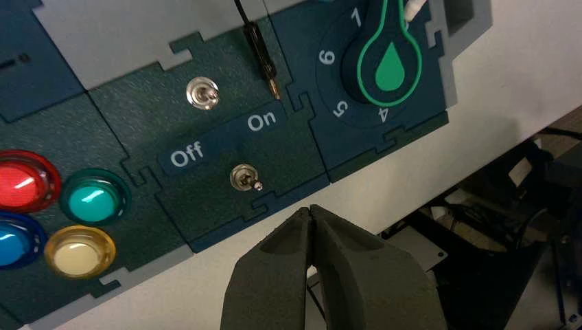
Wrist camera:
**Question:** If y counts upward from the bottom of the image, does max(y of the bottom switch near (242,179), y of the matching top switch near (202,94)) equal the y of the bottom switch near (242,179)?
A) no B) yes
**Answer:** A

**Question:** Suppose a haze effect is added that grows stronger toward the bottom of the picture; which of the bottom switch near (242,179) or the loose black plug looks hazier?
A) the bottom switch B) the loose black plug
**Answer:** A

